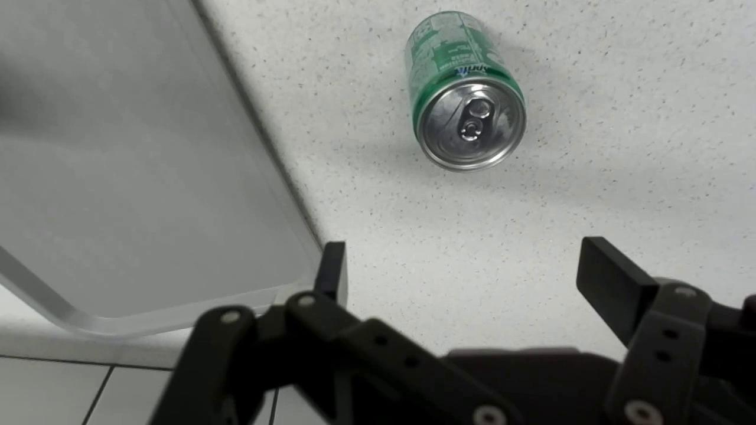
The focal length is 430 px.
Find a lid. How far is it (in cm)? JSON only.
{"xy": [471, 124], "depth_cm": 21.3}
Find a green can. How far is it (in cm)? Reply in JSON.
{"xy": [465, 93], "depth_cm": 20.4}
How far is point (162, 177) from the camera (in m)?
0.352
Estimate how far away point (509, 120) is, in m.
0.212
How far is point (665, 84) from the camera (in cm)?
31.1
